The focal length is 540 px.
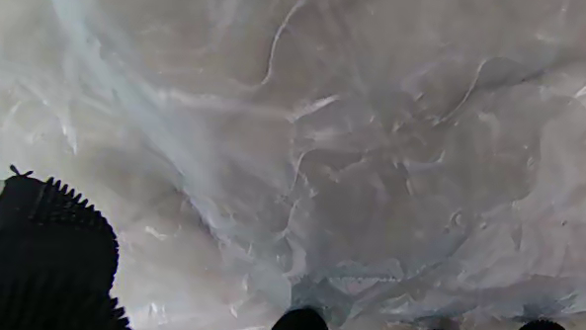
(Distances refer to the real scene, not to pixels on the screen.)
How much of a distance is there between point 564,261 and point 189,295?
4.05 inches

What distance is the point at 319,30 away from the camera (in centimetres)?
10.5

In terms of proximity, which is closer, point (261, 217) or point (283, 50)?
point (283, 50)

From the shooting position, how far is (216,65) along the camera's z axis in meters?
0.113

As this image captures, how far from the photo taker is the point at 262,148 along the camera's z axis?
121 mm

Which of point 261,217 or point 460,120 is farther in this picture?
point 261,217

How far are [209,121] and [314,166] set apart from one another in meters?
0.024

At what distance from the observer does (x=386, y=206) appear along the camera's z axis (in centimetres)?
11.9

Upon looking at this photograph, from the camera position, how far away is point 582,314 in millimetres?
130

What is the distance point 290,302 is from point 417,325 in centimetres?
3.6

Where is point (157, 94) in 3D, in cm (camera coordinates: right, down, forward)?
(-2.7, -1.4, 11.9)

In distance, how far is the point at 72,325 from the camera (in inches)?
2.70

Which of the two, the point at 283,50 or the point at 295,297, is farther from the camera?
the point at 295,297

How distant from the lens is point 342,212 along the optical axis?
124 mm

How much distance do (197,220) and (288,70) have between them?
0.168ft

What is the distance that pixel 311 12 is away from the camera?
105 millimetres

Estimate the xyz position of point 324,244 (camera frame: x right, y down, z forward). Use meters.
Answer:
(0.008, 0.019, 0.132)

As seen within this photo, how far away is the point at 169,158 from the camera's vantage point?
0.132 meters

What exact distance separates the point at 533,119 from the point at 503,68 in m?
0.012

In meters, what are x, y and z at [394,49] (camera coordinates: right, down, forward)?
(0.019, -0.021, 0.102)
